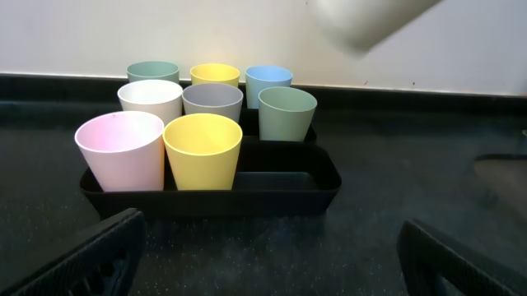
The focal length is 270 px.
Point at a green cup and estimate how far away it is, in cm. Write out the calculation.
Location: (277, 113)
Edges: (259, 113), (312, 114)
Size in pixels = √((312 − 259)² + (114 − 113)²) = 53 px
True size ≈ 6.5 cm
Distance = focal length × true size / size in pixels = 270 × 6.5 / 53 = 33.1 cm
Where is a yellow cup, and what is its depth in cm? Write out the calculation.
Location: (202, 135)
Edges: (202, 113), (202, 189)
Size in pixels = 189 − 113 = 76 px
True size ≈ 7.9 cm
Distance = focal length × true size / size in pixels = 270 × 7.9 / 76 = 28.1 cm
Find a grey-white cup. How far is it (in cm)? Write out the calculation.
Location: (209, 98)
Edges: (183, 95), (241, 104)
Size in pixels = √((241 − 183)² + (104 − 95)²) = 59 px
True size ≈ 7.4 cm
Distance = focal length × true size / size in pixels = 270 × 7.4 / 59 = 33.9 cm
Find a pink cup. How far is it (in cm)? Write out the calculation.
Location: (118, 139)
Edges: (119, 112), (119, 191)
Size in pixels = 191 − 112 = 79 px
True size ≈ 7.8 cm
Distance = focal length × true size / size in pixels = 270 × 7.8 / 79 = 26.7 cm
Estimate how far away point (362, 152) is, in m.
0.41
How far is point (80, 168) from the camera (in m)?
0.33
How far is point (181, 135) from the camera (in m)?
0.27
